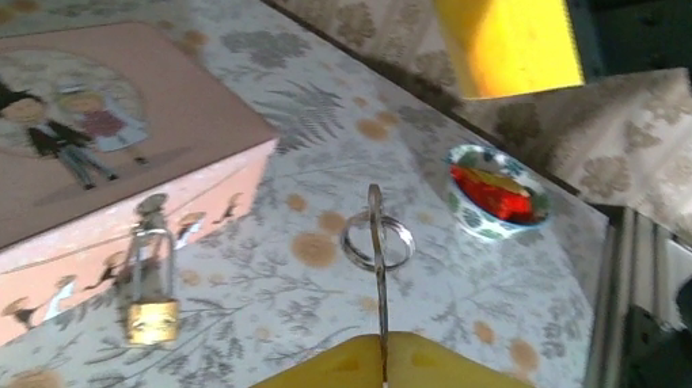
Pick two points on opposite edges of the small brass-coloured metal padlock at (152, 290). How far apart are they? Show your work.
Actual span ≈ 9.4 cm
Endpoints: (152, 196), (152, 343)
Span in the image = 343 − 196 = 147 px
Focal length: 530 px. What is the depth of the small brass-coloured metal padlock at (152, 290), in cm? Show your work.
Depth = focal length × actual span ÷ span in the image = 530 × 9.4 ÷ 147 = 33.9 cm
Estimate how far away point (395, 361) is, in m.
0.080
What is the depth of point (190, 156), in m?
0.355
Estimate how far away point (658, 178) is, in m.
0.698
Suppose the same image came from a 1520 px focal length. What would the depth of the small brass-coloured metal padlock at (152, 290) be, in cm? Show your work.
Depth = focal length × actual span ÷ span in the image = 1520 × 9.4 ÷ 147 = 97.2 cm
